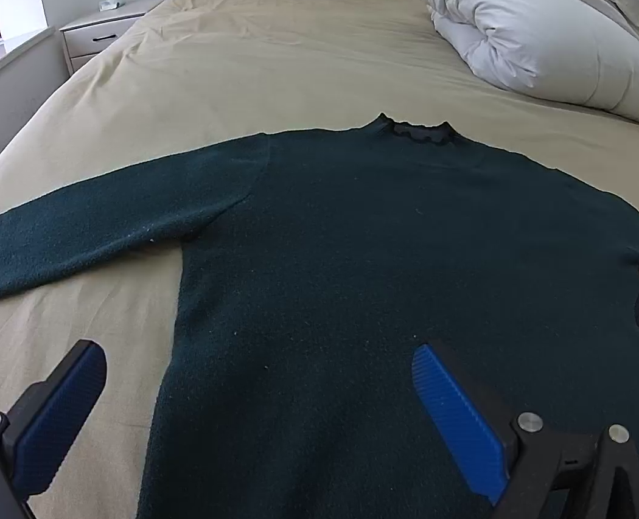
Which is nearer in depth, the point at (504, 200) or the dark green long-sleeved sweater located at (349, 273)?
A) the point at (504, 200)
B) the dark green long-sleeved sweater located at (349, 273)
B) the dark green long-sleeved sweater located at (349, 273)
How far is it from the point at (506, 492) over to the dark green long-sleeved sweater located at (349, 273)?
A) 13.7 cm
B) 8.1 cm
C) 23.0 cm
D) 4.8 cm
C) 23.0 cm
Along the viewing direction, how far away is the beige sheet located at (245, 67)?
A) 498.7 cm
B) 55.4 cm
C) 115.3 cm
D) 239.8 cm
B) 55.4 cm
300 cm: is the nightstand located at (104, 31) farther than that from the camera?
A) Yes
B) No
B) No
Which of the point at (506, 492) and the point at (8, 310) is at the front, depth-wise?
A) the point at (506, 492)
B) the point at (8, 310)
A) the point at (506, 492)
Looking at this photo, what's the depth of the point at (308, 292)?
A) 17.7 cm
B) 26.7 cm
B) 26.7 cm
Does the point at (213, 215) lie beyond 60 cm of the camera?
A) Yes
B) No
B) No
